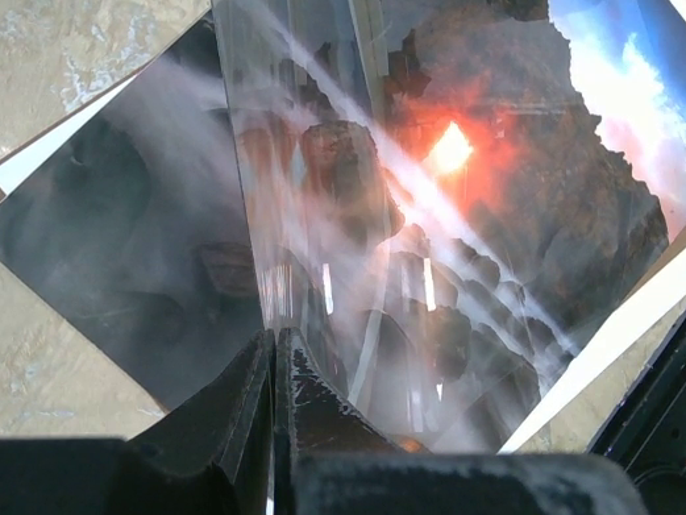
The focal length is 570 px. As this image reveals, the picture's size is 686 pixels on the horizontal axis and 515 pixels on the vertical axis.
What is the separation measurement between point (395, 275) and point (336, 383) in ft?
0.228

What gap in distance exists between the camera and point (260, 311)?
30.7 centimetres

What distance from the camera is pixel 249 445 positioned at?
0.250ft

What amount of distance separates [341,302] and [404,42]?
0.152m

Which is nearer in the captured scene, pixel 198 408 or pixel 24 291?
pixel 198 408

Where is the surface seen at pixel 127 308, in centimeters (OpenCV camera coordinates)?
(-11.2, 2.7, 28.7)

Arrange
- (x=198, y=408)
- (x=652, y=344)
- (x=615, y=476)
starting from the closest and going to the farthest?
(x=615, y=476)
(x=198, y=408)
(x=652, y=344)

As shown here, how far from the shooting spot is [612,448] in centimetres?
37.5

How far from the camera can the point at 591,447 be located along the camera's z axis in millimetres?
378

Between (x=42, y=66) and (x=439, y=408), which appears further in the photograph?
(x=439, y=408)

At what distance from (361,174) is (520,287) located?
121mm

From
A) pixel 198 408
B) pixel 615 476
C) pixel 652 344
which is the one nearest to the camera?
pixel 615 476

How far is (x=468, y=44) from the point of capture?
0.336m

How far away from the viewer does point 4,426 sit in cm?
27.4

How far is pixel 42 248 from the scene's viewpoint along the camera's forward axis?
0.894ft

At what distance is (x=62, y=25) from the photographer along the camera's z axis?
275 mm

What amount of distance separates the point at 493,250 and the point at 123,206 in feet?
0.697

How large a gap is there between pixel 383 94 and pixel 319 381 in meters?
0.247

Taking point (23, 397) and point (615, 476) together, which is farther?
point (23, 397)

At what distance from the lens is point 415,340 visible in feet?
1.090

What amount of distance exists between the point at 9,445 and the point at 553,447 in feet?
1.255

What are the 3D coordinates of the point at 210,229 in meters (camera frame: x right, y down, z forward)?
(-0.071, -0.015, 0.297)

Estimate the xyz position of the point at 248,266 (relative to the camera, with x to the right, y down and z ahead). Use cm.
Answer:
(-5.2, 0.5, 30.4)
